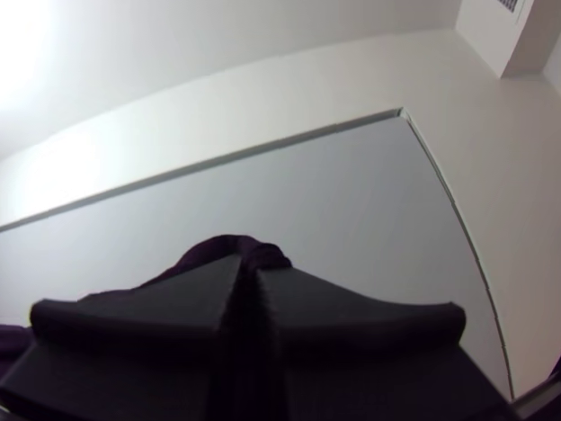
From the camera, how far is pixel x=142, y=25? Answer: 88.3 cm
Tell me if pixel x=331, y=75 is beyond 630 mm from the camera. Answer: yes
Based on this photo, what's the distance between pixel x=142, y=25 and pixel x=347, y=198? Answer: 92.8 cm
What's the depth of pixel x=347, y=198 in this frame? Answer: 89.7 cm
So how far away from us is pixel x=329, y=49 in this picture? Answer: 116.8 cm
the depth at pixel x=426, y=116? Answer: 102.3 cm
